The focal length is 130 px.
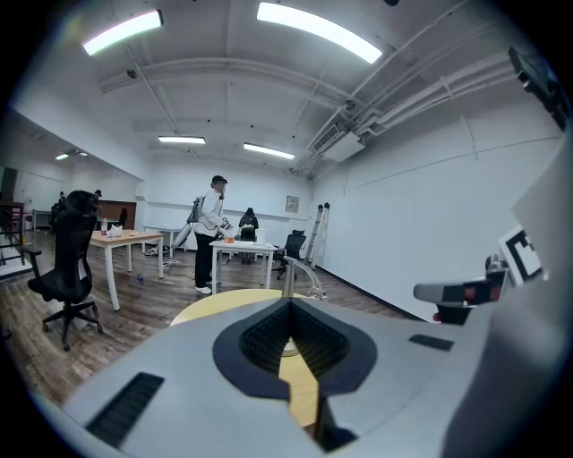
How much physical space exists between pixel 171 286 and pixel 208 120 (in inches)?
143.99

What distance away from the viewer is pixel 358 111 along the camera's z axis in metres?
1.82

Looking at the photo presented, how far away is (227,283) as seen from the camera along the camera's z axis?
215.9 cm

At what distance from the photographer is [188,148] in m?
3.13

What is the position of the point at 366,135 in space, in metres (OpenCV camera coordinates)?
(1.660, -1.984, 2.273)

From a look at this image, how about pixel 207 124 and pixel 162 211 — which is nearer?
pixel 207 124

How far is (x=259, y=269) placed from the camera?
314.4cm

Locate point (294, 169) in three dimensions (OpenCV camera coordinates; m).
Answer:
(0.204, -1.971, 4.220)

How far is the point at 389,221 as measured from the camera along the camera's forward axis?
196.9 cm

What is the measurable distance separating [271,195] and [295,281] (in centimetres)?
291.9

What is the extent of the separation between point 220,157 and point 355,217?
14.363ft

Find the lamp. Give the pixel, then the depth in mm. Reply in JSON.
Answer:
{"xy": [288, 283], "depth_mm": 332}

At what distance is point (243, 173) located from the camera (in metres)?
4.17

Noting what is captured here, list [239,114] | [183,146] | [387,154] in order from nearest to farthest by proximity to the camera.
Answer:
[387,154] < [239,114] < [183,146]

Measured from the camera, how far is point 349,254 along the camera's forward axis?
2775mm

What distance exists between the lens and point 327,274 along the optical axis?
11.088ft

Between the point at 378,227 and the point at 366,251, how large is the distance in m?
0.51

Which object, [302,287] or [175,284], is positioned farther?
[302,287]
